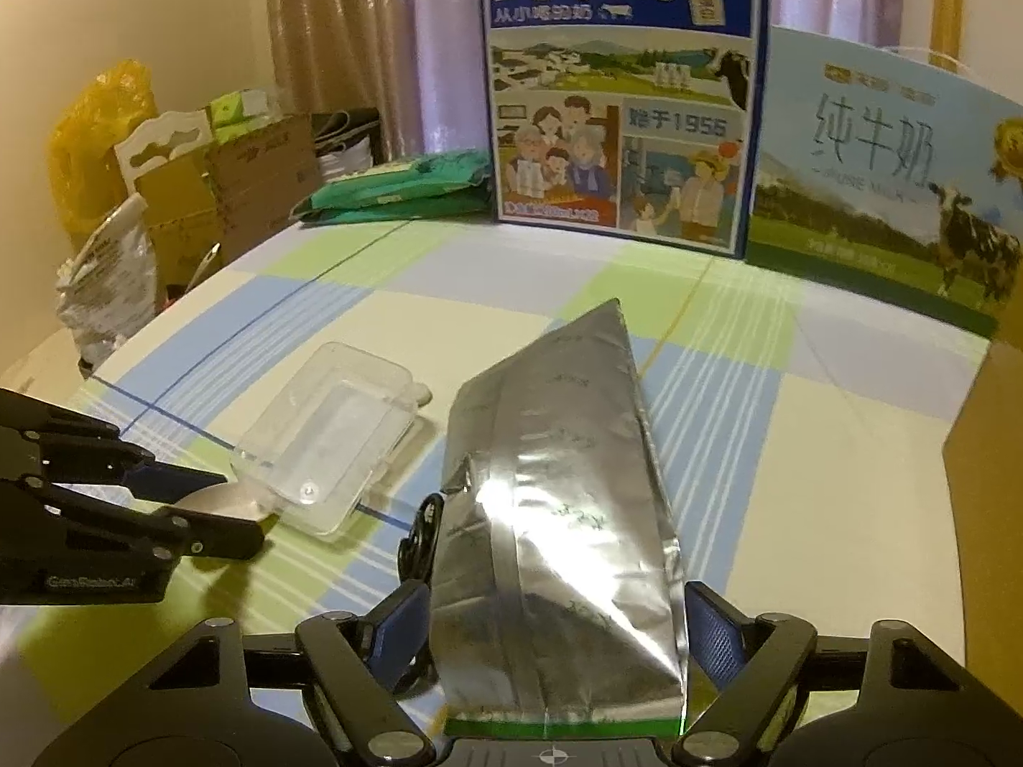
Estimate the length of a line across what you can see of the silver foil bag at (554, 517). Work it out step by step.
Real span ≈ 7.7 cm
Edge pixels: (442, 517), (669, 517)
Span in the image = 669 − 442 = 227 px
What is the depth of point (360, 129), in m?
1.196
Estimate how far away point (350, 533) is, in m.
0.222
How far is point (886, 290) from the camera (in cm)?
35.5
